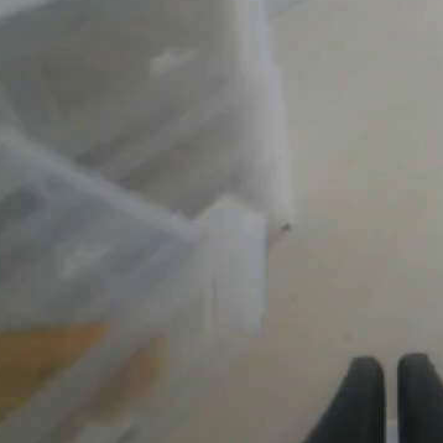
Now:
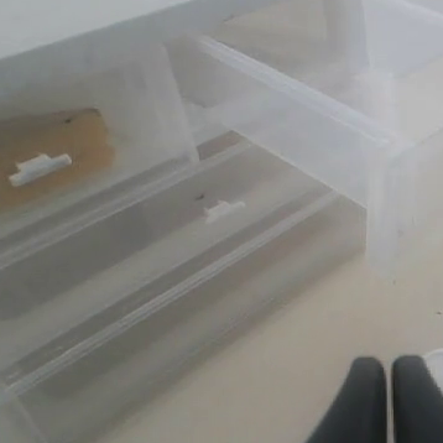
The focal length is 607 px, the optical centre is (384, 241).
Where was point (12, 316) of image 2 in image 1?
out of view
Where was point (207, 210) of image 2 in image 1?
[59, 260]
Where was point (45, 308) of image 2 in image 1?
out of view
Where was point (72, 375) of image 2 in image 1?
out of view
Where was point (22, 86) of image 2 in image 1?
out of view
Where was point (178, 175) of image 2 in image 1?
[17, 225]
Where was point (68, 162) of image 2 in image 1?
out of view
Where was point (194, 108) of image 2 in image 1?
[34, 137]
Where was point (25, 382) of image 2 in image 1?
out of view
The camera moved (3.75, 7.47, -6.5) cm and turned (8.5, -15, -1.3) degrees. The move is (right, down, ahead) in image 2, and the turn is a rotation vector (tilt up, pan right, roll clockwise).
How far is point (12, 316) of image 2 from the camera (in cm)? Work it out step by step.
Match in image 1: out of view, so can't triangulate
Estimated depth: about 34.1 cm
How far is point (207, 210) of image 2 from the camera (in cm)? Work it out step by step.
Match in image 1: (59, 260)
Lens distortion: small
Corrected for the turn = (59, 260) rotated by (-8.5, 15, 1.3) degrees = (238, 340)
Shift in y = 340 - 210 = 130 px
Pixels from centre = 340 - 241 = 99 px
Depth = (focal length * move down - pixels from centre * move ahead) / shift = (607 * 7.47 - 99 * (-6.5)) / 130 = (4534.29 - (-643.5)) / 130 = 5177.79 / 130 = 39.8 cm
